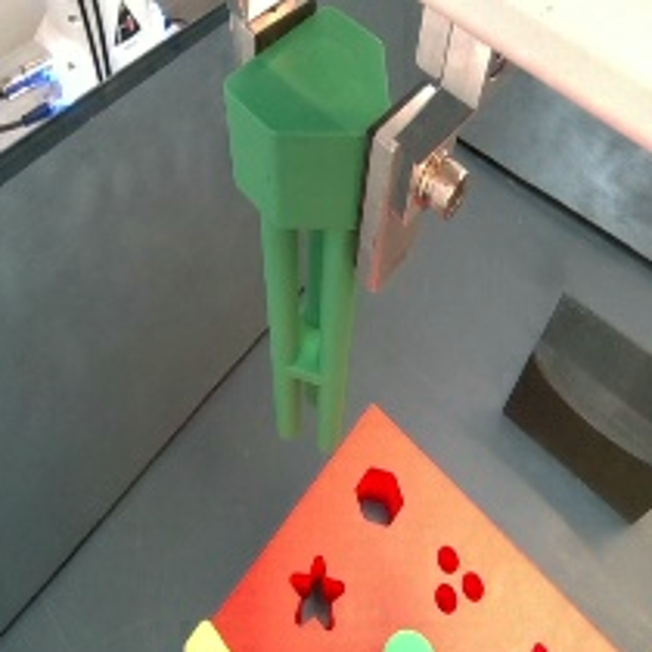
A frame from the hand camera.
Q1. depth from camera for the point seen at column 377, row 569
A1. 34.6 cm

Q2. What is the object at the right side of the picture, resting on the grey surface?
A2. It is a dark block with a curved face.

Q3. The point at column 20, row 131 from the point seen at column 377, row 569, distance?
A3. 57.3 cm

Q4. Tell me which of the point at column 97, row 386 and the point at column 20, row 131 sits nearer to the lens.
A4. the point at column 97, row 386

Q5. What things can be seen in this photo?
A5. A green three-pronged piece held by metal gripper jaws, a red-orange plate with shaped holes, a dark block with a curved face, parts of a yellow and a light green object, and some white equipment with cables.

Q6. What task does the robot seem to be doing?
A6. Inserting a pronged peg into matching holes

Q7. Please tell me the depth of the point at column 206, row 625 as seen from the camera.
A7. 23.3 cm

